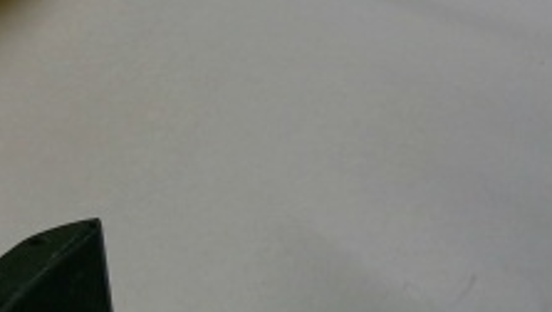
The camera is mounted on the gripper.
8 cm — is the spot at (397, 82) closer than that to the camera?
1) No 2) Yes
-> 1)
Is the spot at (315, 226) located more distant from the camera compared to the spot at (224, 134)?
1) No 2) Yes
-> 1)
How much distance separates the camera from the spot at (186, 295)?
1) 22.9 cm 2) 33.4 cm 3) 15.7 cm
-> 3)
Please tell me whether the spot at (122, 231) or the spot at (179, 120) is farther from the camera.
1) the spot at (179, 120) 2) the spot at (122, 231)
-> 1)
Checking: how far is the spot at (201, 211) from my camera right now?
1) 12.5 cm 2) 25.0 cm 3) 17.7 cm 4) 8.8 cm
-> 3)
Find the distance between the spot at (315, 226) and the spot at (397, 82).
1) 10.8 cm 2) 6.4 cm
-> 2)
